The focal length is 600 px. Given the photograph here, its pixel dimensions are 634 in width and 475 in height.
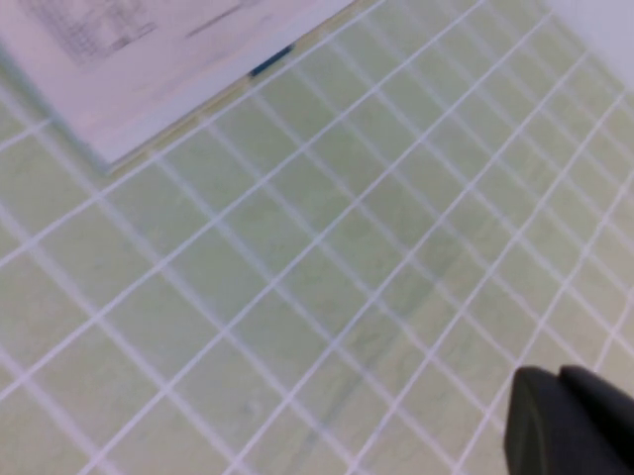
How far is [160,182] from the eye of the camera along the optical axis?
32.9cm

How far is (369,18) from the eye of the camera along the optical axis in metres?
0.444

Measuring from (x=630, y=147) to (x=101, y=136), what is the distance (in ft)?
1.400

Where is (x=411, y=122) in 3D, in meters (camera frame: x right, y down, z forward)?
(0.068, -0.090, 0.423)

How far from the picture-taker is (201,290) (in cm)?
31.6

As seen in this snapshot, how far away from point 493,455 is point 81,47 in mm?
324

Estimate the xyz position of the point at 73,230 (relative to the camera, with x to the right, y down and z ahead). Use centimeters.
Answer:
(-12.0, -1.0, 30.1)

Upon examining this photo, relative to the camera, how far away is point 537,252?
1.394ft

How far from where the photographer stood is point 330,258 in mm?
355

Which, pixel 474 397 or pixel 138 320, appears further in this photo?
pixel 474 397

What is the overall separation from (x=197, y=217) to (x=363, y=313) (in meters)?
0.109

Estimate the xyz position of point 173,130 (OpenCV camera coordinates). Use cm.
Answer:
(-8.0, -6.9, 34.3)

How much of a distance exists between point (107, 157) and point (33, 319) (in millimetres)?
93

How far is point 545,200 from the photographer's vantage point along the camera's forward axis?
0.449 m

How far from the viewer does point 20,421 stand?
0.856ft

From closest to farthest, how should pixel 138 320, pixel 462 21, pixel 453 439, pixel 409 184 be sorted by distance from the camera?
1. pixel 138 320
2. pixel 453 439
3. pixel 409 184
4. pixel 462 21

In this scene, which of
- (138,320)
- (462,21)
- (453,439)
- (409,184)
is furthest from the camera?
(462,21)

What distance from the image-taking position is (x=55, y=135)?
1.035ft

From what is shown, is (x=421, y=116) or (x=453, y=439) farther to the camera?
(x=421, y=116)

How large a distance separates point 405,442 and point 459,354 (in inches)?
2.64

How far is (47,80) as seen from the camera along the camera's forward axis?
31.7 centimetres

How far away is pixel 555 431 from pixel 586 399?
0.044 ft

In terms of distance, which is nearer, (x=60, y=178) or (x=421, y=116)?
(x=60, y=178)
